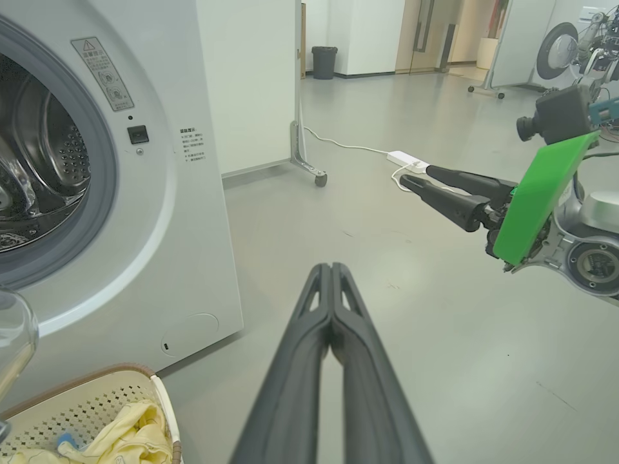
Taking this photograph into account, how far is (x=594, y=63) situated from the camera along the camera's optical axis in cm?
211.8

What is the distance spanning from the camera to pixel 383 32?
3.209m

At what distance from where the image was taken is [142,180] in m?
0.421

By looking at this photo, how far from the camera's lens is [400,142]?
5.733 ft

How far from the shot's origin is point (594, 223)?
0.176 metres

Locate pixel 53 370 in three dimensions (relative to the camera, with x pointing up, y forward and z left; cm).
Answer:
(-19.6, 45.7, 36.2)

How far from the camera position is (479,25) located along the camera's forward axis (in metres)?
3.606

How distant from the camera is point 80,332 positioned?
0.455m

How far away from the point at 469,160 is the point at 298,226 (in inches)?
41.51

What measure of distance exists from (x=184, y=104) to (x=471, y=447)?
68.9 cm

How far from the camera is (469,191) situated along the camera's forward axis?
0.271 m

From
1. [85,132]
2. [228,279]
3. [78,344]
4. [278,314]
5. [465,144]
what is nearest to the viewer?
[85,132]

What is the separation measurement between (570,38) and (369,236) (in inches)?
106.18

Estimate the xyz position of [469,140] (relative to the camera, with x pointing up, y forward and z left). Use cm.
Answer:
(54.4, 181.3, -95.1)

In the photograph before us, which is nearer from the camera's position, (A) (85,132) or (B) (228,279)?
(A) (85,132)

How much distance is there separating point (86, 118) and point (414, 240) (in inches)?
34.65

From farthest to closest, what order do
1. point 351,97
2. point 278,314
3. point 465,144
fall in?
point 351,97, point 465,144, point 278,314

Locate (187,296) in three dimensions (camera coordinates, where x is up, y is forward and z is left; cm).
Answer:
(-10.7, 53.8, 20.2)

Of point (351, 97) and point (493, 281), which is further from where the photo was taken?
point (351, 97)

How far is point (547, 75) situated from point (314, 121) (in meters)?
2.141

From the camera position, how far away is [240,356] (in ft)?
2.202

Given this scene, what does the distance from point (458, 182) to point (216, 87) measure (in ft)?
3.146
